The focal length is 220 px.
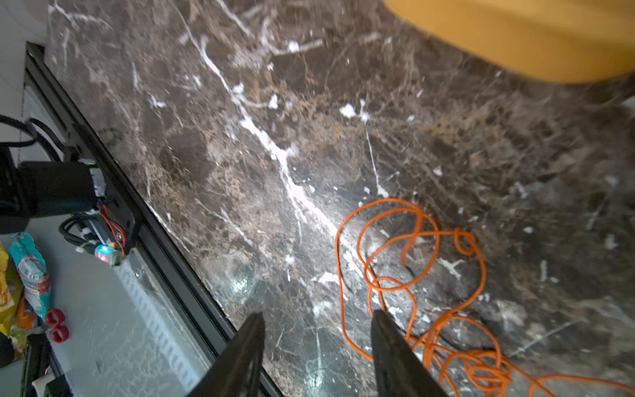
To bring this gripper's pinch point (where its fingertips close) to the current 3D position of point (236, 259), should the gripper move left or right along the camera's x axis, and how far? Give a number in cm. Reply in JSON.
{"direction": "left", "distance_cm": 7.7}

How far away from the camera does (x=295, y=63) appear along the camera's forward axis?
16.5cm

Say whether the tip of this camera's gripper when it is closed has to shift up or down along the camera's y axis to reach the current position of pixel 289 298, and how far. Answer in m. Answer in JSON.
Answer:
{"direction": "down", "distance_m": 0.031}

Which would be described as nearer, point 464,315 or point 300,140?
point 464,315

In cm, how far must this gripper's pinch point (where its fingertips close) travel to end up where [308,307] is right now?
9.3

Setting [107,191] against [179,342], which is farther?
[107,191]

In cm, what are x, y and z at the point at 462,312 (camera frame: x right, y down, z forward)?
(8.6, 6.5, 13.3)

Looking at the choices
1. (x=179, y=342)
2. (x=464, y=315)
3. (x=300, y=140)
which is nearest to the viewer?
(x=464, y=315)

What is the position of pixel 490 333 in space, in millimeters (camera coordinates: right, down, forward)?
(98, 73, 125)

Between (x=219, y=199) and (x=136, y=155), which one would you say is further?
(x=136, y=155)

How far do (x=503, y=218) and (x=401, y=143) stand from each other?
2.63 inches

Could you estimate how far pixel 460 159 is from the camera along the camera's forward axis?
0.125 m

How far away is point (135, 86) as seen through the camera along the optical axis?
25.7cm

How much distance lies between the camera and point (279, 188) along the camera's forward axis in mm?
182

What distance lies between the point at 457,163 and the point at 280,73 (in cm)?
13.7

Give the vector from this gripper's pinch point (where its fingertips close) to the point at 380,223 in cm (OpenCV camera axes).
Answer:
(4.3, -3.3, 5.4)

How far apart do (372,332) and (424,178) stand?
8.7 centimetres

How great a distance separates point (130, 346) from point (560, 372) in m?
0.461

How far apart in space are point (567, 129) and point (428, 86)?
6.6 centimetres

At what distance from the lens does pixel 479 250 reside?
0.408ft

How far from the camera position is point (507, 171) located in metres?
0.117

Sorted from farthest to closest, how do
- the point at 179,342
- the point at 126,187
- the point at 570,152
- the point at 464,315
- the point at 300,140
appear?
the point at 126,187
the point at 179,342
the point at 300,140
the point at 464,315
the point at 570,152

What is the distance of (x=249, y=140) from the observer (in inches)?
7.50

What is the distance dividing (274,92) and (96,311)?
17.78 inches

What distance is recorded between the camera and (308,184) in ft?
0.557

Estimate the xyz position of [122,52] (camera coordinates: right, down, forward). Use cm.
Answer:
(-23.1, -15.9, 26.2)

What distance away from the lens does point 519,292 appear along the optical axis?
0.120 meters
